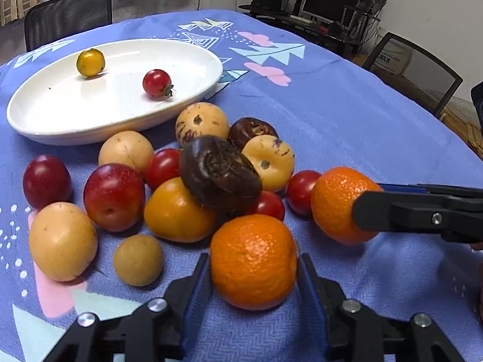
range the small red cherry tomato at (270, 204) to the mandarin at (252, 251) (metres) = 0.047
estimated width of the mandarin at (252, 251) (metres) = 0.040
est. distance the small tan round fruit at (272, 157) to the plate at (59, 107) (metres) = 0.248
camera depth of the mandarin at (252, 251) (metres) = 0.100
